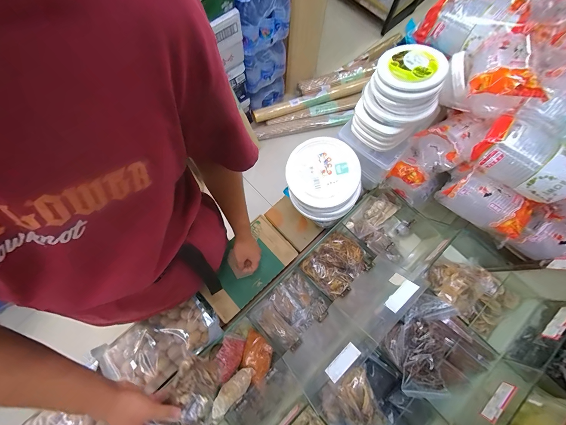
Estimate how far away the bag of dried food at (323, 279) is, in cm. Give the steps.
Edges: (306, 257), (345, 292)
Physical size ≈ 17.0 cm
Size in pixels = √((345 − 306)² + (292 − 257)²) = 52 px
Focal length ≈ 240 px
Distance from the camera = focal length × physical size / size in pixels = 240 × 17.0 / 52 = 78.5 cm
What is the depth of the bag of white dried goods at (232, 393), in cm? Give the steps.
Edges: (253, 368), (210, 416)
Physical size ≈ 17.0 cm
Size in pixels = √((253 − 210)² + (416 − 368)²) = 64 px
Distance from the camera = focal length × physical size / size in pixels = 240 × 17.0 / 64 = 63.8 cm
